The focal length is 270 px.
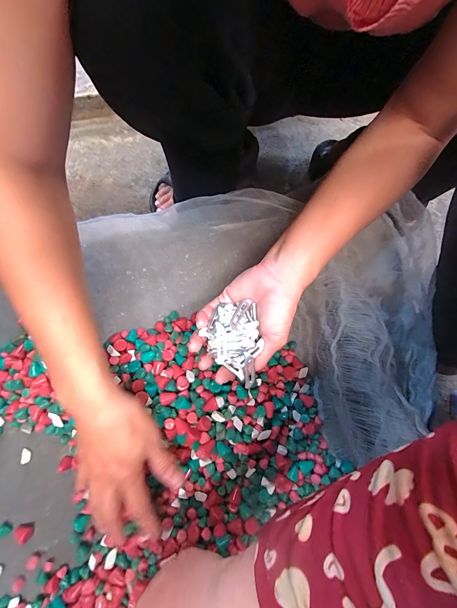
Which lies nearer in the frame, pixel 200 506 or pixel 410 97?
pixel 410 97

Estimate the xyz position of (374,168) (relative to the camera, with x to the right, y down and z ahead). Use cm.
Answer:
(14.3, -13.2, 26.3)

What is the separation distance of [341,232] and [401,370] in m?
0.196

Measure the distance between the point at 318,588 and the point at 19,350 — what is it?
34.9 centimetres

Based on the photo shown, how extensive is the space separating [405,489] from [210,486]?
0.684ft

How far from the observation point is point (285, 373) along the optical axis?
33.0cm

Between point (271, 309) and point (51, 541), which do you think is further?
point (51, 541)

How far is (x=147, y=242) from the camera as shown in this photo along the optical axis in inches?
13.79

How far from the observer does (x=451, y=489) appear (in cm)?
12.4

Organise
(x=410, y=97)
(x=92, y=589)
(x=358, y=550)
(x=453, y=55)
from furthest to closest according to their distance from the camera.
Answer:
(x=92, y=589) → (x=410, y=97) → (x=453, y=55) → (x=358, y=550)

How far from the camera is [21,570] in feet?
0.933

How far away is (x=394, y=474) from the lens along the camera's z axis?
14.6 centimetres

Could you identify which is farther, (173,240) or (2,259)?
(173,240)

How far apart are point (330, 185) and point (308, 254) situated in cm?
7.7

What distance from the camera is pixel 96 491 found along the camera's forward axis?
259 mm

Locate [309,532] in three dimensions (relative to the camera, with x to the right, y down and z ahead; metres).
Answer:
(0.047, 0.133, 0.156)

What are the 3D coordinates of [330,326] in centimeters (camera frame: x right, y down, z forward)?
(11.4, 2.5, 29.7)

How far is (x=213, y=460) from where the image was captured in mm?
283

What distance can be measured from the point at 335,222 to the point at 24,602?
0.502 m

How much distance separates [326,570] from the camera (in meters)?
0.140

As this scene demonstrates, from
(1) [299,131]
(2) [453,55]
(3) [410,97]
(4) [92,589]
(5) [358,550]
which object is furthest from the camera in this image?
(1) [299,131]

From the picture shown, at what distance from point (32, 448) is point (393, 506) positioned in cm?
35.5

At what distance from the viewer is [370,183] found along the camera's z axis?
26.2 centimetres
